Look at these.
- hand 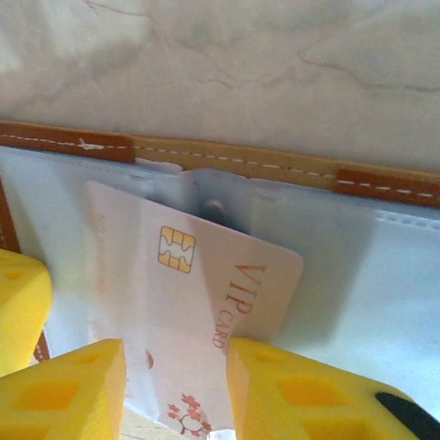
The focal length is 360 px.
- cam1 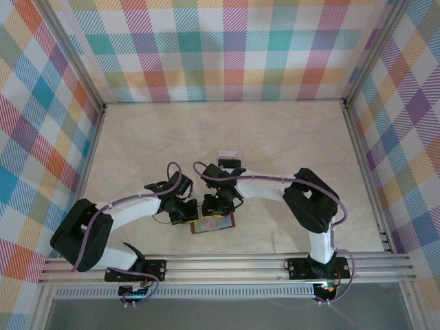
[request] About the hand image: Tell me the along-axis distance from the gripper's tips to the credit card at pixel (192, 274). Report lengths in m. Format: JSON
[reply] {"value_m": 0.005}
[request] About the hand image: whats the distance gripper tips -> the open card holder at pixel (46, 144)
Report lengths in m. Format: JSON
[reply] {"value_m": 0.065}
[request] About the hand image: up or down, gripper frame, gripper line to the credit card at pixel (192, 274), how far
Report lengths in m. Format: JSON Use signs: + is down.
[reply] {"down_m": -0.022}
